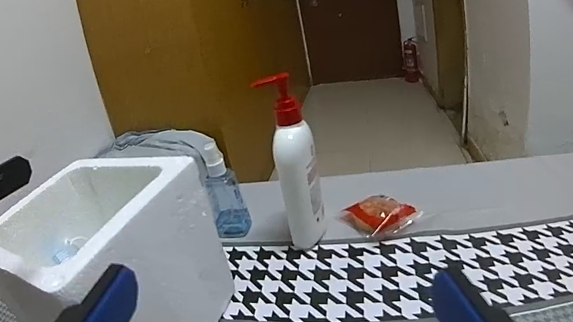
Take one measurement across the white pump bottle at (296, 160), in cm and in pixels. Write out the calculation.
Physical size ≈ 4.6 cm
Opposite edges: (274, 166), (316, 155)
Apparent size = √((316 - 274)² + (166 - 155)²) = 43 px
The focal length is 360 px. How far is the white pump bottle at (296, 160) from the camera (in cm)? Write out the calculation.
Distance from the camera = focal length · physical size / apparent size = 360 · 4.6 / 43 = 38.5 cm
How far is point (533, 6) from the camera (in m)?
0.94
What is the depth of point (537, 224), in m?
0.35
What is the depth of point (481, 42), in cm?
153.2
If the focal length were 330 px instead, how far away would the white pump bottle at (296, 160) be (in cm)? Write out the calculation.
Distance from the camera = focal length · physical size / apparent size = 330 · 4.6 / 43 = 35.3 cm
